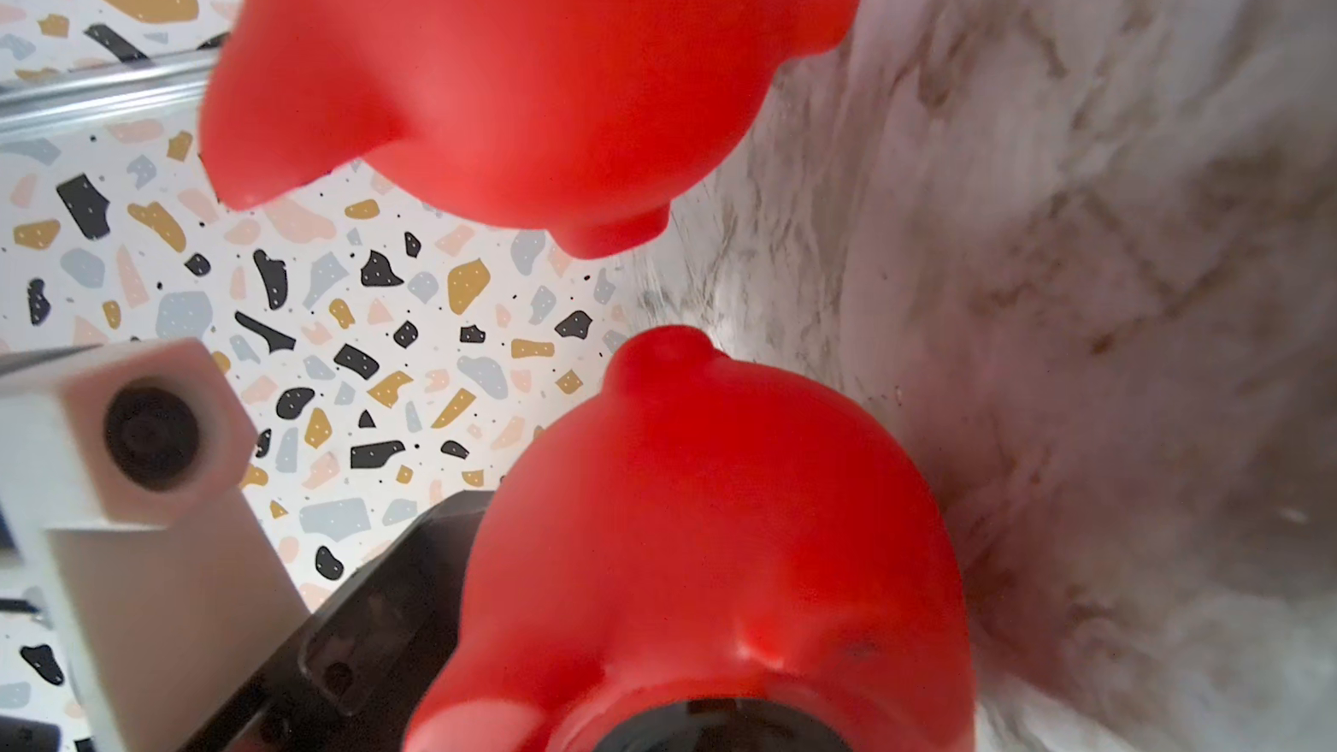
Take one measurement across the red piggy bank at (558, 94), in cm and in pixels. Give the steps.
Real span ≈ 8.6 cm
Endpoints: (208, 94), (764, 94)
Apparent span = 764 − 208 = 556 px
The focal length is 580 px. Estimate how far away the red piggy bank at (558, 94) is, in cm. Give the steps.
Distance from the camera = focal length × real span / apparent span = 580 × 8.6 / 556 = 9.0 cm
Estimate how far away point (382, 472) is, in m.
0.67
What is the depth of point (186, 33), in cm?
55.0
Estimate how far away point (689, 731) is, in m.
0.09
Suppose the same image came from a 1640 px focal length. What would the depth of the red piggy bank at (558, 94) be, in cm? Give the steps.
Distance from the camera = focal length × real span / apparent span = 1640 × 8.6 / 556 = 25.4 cm
